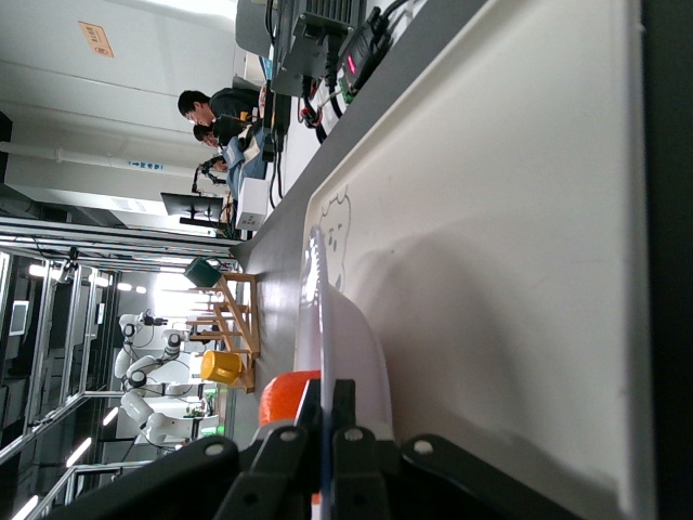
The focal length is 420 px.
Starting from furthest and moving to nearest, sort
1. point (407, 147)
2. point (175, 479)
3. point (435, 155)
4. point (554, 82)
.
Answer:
point (407, 147) > point (435, 155) > point (554, 82) > point (175, 479)

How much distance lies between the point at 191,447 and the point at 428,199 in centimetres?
15.4

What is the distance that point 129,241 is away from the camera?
51.25 inches

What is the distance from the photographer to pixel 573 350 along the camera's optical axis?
4.75 inches

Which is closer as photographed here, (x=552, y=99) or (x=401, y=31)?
(x=552, y=99)

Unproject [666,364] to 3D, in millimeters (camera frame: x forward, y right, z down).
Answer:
(99, 75, 24)

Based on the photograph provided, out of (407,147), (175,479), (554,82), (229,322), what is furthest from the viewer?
(229,322)

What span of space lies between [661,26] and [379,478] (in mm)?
133

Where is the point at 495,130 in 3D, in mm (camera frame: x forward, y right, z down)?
(164, 57, -52)

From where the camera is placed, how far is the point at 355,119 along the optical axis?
1.190 feet

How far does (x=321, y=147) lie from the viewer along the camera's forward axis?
484 mm

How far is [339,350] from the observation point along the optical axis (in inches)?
6.80

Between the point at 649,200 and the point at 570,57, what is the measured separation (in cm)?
5.5

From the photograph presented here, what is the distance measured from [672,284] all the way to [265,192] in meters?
1.048

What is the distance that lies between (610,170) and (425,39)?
0.166 metres

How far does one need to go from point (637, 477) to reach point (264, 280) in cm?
82.5

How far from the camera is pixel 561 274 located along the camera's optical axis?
0.416 ft

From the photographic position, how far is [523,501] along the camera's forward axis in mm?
89

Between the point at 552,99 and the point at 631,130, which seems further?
the point at 552,99

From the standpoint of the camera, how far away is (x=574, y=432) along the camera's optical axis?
0.385ft

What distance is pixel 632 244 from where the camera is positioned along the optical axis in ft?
0.347

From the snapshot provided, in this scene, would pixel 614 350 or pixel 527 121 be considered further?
pixel 527 121

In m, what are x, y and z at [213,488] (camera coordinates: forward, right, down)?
(0.106, -0.035, 0.058)
